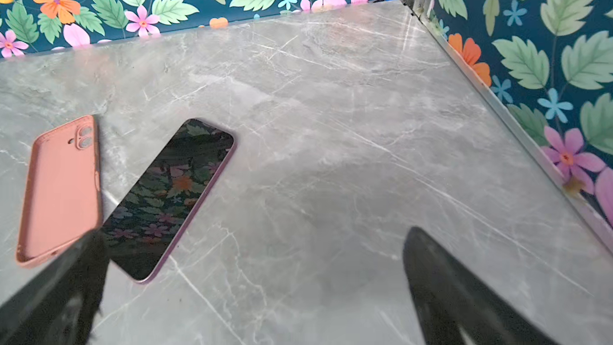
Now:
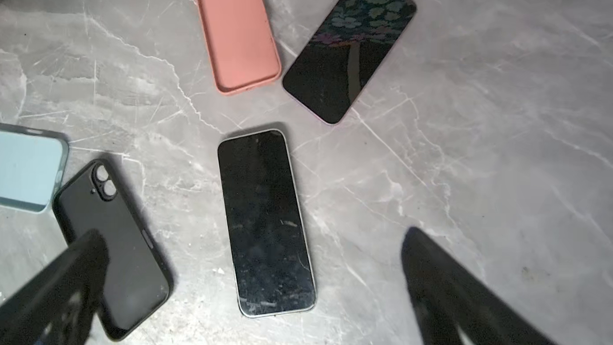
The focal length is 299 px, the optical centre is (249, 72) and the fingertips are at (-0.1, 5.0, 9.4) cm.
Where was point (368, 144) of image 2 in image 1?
[183, 301]
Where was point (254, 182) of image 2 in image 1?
out of view
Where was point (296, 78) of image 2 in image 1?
[112, 231]
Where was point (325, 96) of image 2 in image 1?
[138, 246]
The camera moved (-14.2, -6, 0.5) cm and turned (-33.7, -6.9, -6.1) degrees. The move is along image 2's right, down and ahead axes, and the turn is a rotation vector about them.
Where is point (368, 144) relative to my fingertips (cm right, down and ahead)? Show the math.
Same point in image 1: (183, 301)
Lens distortion: small
Without the rotation = (183, 301) rotated by (33.7, 6.9, 6.1) degrees = (220, 86)
Disparity in x = 220 - 368 = -148 px
Pixels from centre = 220 - 249 = -29 px
Depth = (focal length × move right - pixels from centre × move ahead) / disparity = (299 × (-14.2) - (-29) × 0.5) / (-148) = (-4245.8 - (-14.5)) / (-148) = -4231.3 / (-148) = 28.6 cm
Right of the camera ≈ 11.4 cm
Down from the camera ≈ 6.5 cm
Offset = (right, down, depth) - fingertips = (11.4, 6.5, 28.6) - (-0.1, 5.0, 9.4) = (11.5, 1.5, 19.2) cm
If I closed now, would that point be between the fingertips? no
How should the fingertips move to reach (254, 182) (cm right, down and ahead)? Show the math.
Same point in image 1: out of view, so can't triangulate
Depth ≈ 28.6 cm
Right of the camera ≈ 0.5 cm
Down from the camera ≈ 9.8 cm
Offset = (right, down, depth) - fingertips = (0.5, 9.8, 28.6) - (-0.1, 5.0, 9.4) = (0.6, 4.8, 19.2) cm
If I closed now, would that point be between the fingertips? no
